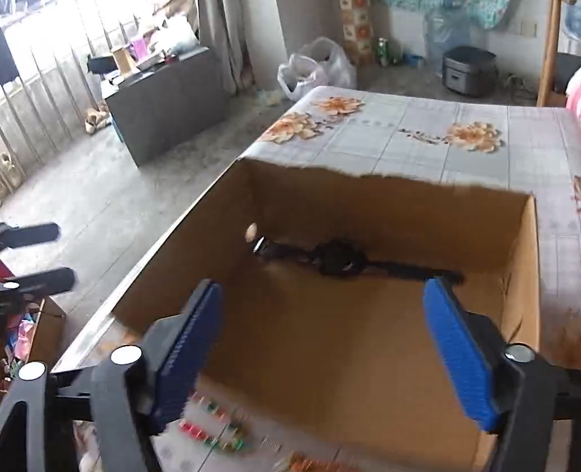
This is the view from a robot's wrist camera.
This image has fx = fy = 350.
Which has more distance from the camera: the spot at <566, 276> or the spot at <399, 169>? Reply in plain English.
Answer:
My answer is the spot at <399, 169>.
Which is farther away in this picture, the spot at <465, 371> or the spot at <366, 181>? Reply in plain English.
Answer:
The spot at <366, 181>, by depth.
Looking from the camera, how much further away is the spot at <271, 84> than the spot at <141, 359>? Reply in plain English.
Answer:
About 176.2 cm.
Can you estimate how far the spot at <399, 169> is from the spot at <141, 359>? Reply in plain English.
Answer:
It's about 43.8 cm.
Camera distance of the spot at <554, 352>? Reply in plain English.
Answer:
Approximately 22.8 cm.
